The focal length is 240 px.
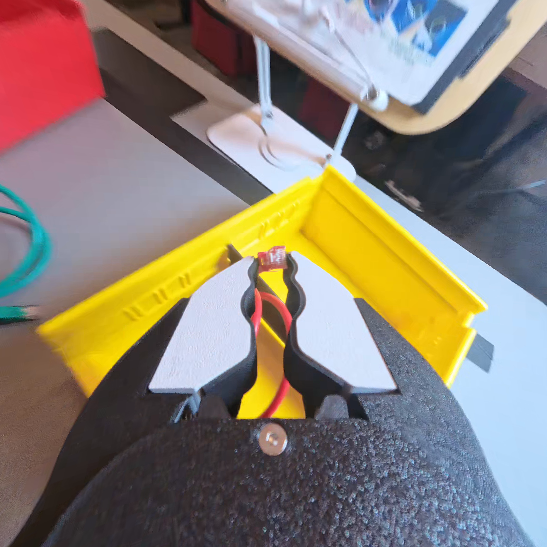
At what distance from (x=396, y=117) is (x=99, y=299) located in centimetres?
30.4

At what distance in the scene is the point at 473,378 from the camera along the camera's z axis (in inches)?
11.88

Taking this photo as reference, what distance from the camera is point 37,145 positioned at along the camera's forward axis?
1.005ft

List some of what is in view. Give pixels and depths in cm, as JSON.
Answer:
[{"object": "yellow bin", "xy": [387, 266], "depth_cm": 27.1}]

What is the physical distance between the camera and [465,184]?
1.53 metres

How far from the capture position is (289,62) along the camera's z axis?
76.66 inches

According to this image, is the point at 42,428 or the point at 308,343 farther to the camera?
the point at 42,428

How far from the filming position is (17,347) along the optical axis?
212 millimetres

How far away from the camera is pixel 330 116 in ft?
4.95

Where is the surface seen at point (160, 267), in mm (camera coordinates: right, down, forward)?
(-82, -4, 171)

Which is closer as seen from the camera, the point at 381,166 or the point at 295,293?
the point at 295,293

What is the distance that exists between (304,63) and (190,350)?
0.31m

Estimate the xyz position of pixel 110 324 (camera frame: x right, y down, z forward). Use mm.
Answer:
(-122, 38, 175)

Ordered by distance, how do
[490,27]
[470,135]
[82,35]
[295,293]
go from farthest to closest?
[470,135] → [82,35] → [490,27] → [295,293]

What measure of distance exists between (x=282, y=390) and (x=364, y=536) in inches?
5.79

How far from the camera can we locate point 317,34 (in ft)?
0.77

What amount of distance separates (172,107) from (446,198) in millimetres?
1828

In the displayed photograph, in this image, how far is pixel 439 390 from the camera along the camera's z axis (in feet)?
0.21
